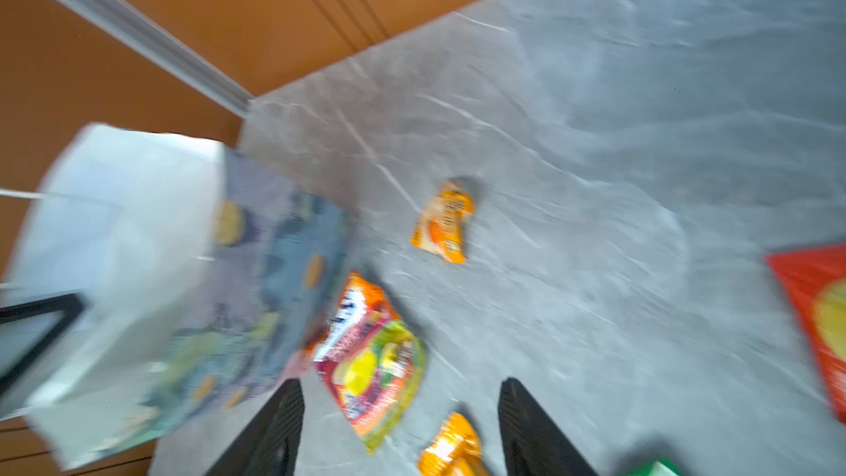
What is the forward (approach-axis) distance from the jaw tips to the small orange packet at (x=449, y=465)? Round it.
Around 0.11 metres forward.
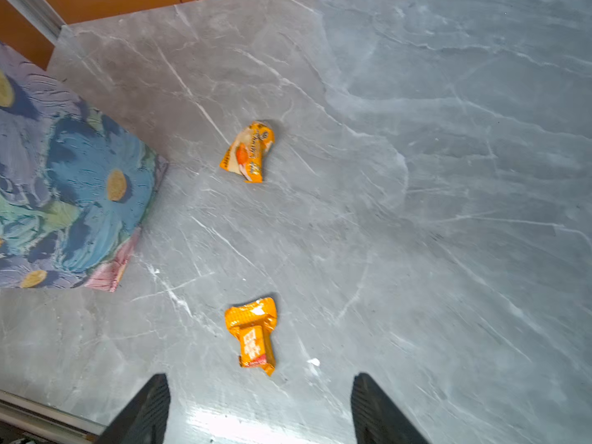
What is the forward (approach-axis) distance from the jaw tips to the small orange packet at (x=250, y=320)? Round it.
Around 0.20 metres forward.
